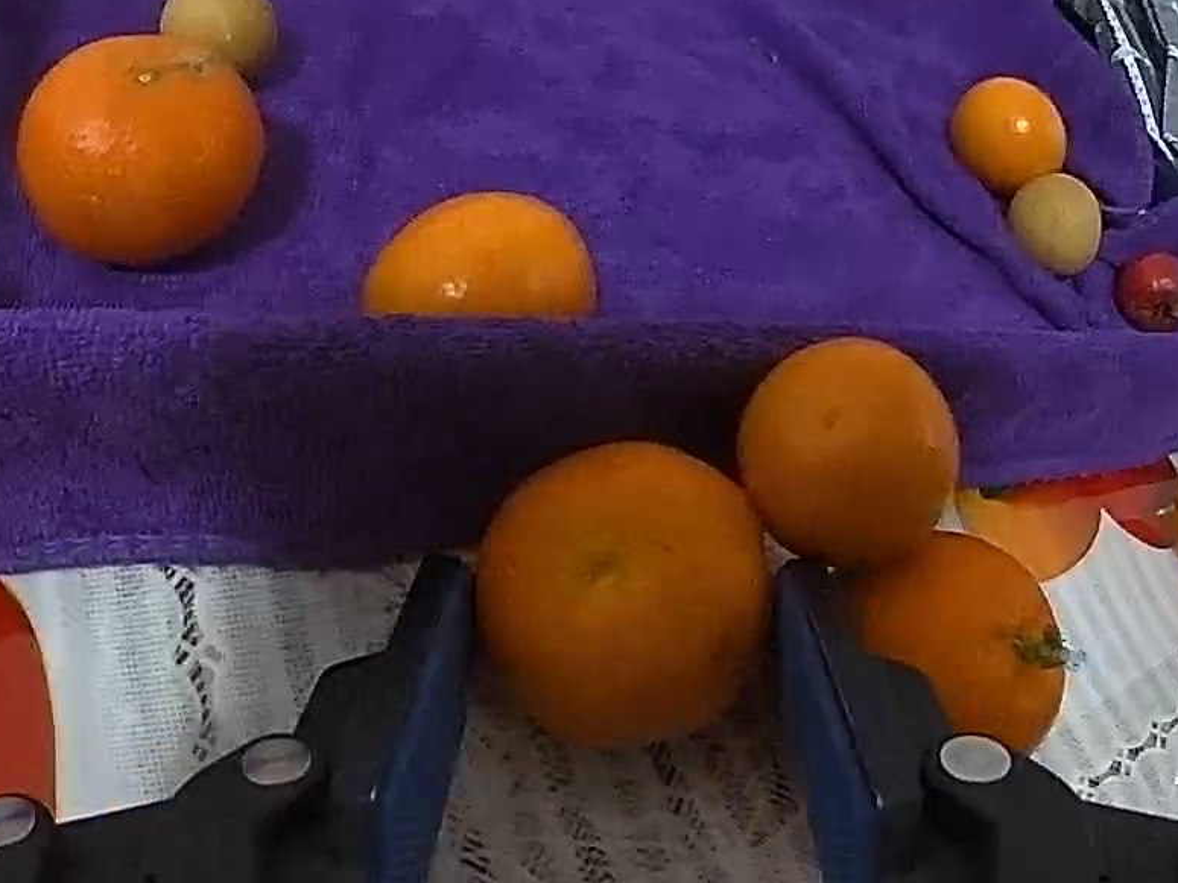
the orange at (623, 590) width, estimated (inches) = 1.4
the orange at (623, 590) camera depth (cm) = 10.5
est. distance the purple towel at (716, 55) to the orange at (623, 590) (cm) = 18.2
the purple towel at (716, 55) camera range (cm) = 24.9
